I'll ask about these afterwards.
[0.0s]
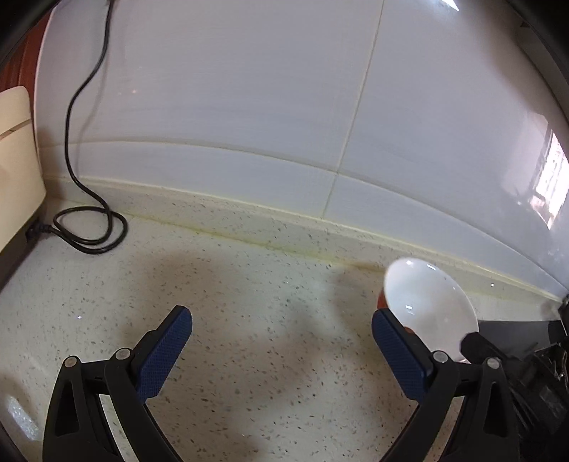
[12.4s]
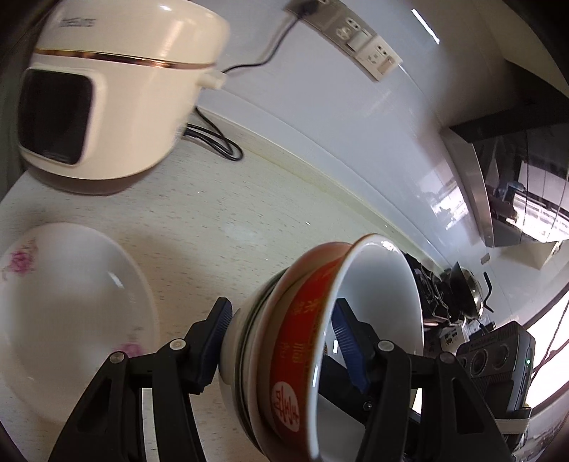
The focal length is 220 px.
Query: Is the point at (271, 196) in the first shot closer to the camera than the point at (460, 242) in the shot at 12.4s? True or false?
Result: true
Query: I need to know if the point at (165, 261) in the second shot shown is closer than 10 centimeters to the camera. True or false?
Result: false
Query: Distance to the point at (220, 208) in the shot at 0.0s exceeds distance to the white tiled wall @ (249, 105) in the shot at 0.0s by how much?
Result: 4.7 centimeters
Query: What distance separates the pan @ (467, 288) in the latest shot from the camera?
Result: 58.3 centimeters
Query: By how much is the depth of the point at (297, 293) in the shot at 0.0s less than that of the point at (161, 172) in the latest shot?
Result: 8.7 centimeters
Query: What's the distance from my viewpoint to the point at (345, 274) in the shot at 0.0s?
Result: 21.5 centimeters
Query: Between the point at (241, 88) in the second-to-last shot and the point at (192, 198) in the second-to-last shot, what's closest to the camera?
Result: the point at (241, 88) in the second-to-last shot
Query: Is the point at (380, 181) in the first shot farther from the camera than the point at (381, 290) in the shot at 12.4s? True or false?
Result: true
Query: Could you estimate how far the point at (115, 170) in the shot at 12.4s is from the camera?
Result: 15.8 centimeters
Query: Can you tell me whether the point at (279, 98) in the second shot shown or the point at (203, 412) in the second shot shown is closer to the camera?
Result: the point at (203, 412) in the second shot shown
